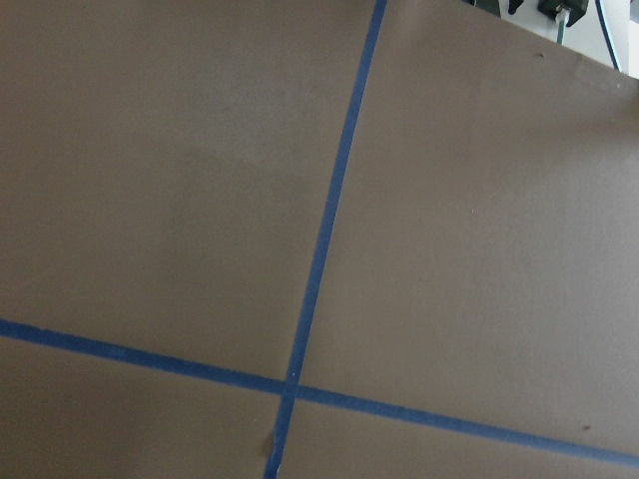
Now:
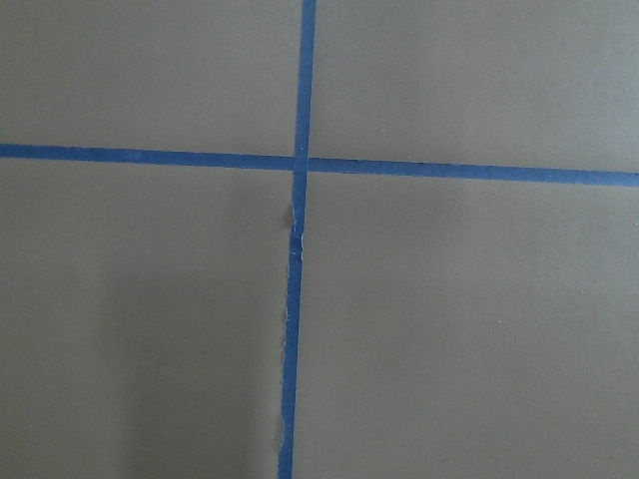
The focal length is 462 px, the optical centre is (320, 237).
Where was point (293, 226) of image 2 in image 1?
[270, 455]
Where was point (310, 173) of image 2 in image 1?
[297, 401]
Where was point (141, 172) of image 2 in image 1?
[120, 372]
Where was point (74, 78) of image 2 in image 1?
[72, 255]
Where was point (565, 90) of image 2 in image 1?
[524, 358]
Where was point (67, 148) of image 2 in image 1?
[41, 330]
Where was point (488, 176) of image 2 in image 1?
[457, 429]
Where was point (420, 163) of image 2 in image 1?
[401, 407]
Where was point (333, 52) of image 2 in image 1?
[339, 284]
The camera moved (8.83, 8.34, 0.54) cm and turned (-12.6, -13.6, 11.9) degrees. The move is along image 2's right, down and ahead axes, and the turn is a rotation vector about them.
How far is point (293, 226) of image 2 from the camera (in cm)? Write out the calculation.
Same point in image 1: (270, 455)
Lens distortion: small
With the camera's turn undone = (270, 455) rotated by (12.6, 13.6, -11.9) degrees = (413, 337)
Parallax in x = 413 − 293 = 120 px
Pixels from centre = 413 − 320 = 93 px
Depth = (focal length × move right − pixels from centre × move ahead) / parallax = (462 × 8.83 − 93 × 0.54) / 120 = (4079.46 − 50.22) / 120 = 4029.24 / 120 = 33.6 cm
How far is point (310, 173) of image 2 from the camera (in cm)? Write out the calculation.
Same point in image 1: (297, 401)
Lens distortion: small
With the camera's turn undone = (297, 401) rotated by (12.6, 13.6, -11.9) degrees = (429, 286)
Parallax in x = 429 − 310 = 119 px
Pixels from centre = 429 − 320 = 109 px
Depth = (focal length × move right − pixels from centre × move ahead) / parallax = (462 × 8.83 − 109 × 0.54) / 119 = (4079.46 − 58.86) / 119 = 4020.6 / 119 = 33.8 cm
